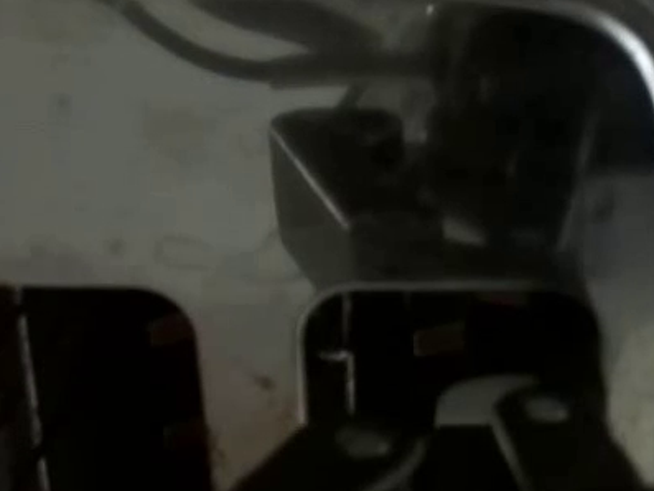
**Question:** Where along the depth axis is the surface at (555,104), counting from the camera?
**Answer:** 14 cm.

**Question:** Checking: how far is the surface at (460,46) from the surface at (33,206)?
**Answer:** 6 cm.

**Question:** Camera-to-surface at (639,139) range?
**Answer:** 14 cm.

